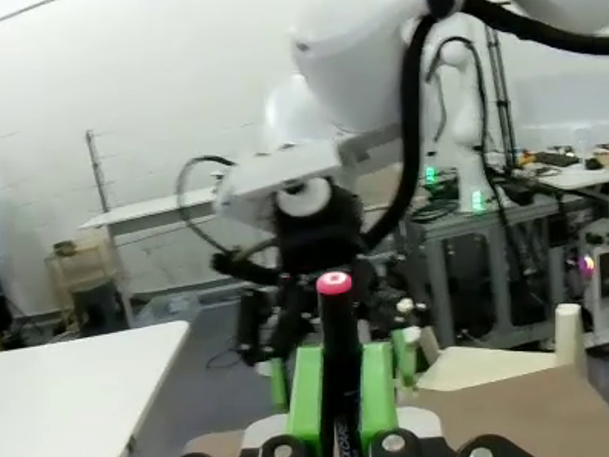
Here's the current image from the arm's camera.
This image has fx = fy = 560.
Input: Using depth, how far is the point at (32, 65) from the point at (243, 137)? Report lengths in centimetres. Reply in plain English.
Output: The real-world distance between the point at (32, 65) and the point at (243, 137) is approximately 175 centimetres.
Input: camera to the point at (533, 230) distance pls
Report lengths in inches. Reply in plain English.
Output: The z-distance from the camera to the point at (533, 230) is 101 inches.
